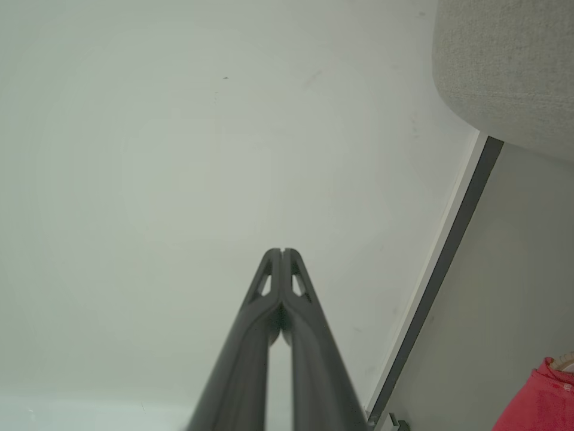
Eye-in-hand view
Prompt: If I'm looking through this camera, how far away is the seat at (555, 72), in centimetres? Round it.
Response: 20 centimetres.

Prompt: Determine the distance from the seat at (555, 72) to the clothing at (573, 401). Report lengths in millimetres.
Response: 358 millimetres.

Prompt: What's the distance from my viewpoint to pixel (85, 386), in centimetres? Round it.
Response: 87 centimetres.

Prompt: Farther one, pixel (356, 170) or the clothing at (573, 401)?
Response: Pixel (356, 170).

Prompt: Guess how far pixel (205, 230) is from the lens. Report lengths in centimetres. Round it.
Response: 68 centimetres.

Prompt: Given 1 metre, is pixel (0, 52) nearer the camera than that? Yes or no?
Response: Yes.

